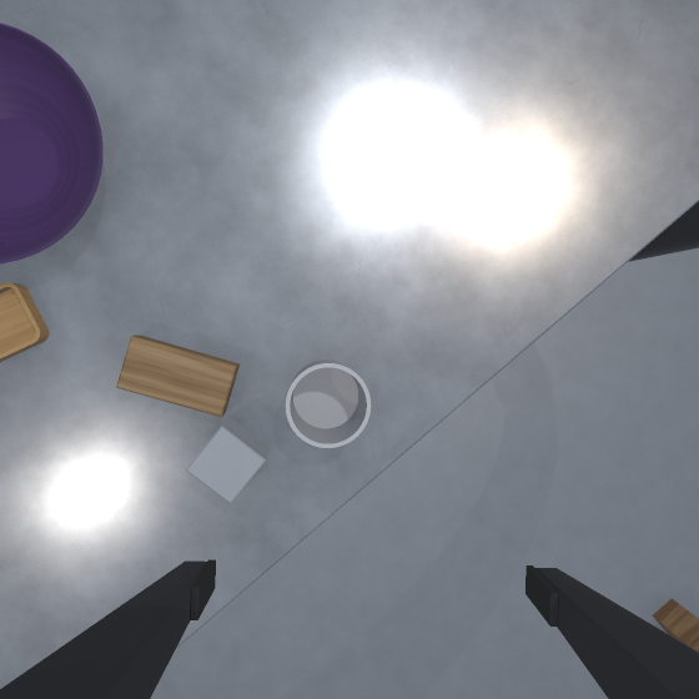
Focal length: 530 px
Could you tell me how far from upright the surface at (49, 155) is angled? about 89 degrees
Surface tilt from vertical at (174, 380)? about 90 degrees
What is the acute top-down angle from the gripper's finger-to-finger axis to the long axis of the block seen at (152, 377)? about 15 degrees
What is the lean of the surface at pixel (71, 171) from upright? about 59 degrees
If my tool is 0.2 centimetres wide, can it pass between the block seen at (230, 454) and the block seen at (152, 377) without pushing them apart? yep
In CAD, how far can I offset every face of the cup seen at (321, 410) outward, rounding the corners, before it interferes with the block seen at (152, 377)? about 4.4 centimetres
